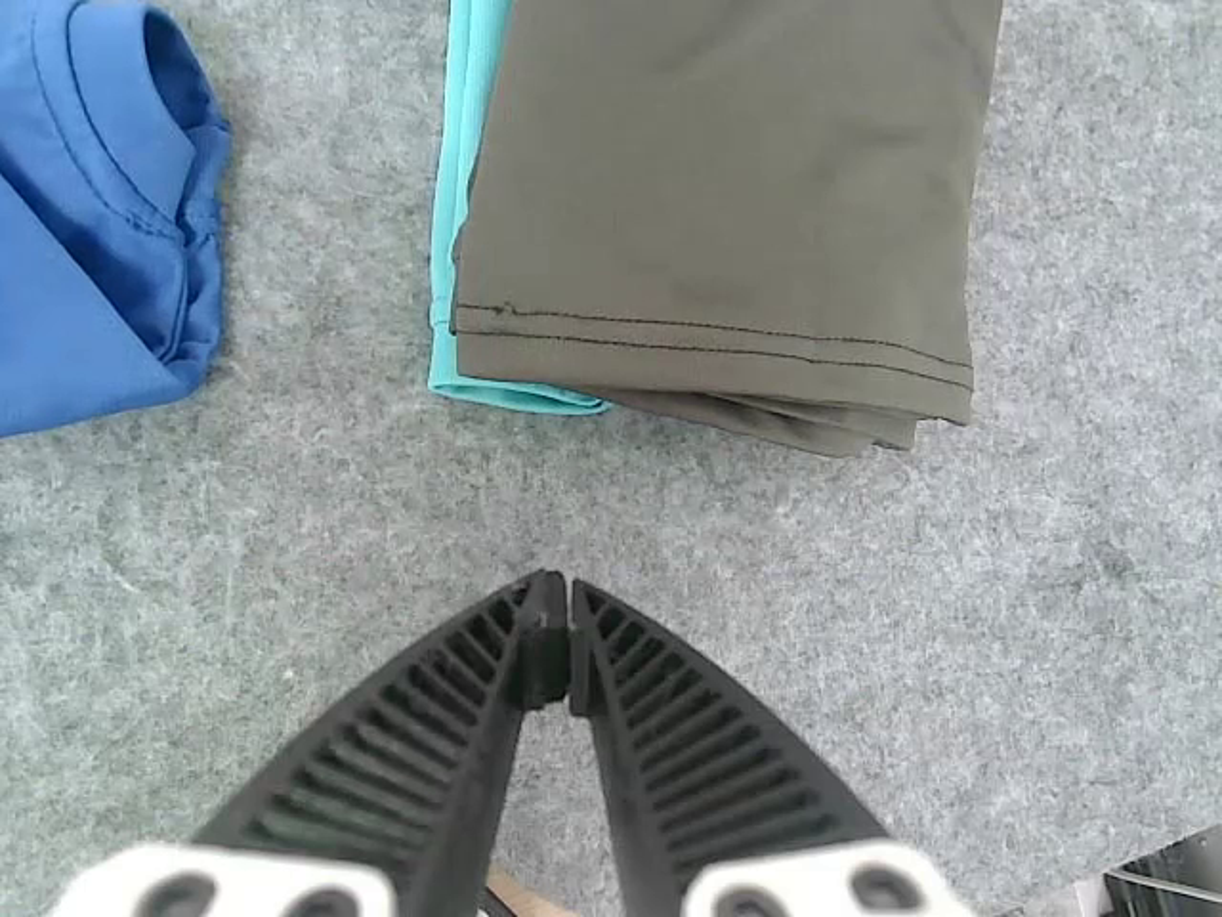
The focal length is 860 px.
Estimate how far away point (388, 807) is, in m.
0.083
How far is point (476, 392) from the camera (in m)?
0.250
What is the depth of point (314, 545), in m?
0.246
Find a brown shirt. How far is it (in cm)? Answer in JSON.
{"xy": [728, 172], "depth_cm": 24.1}
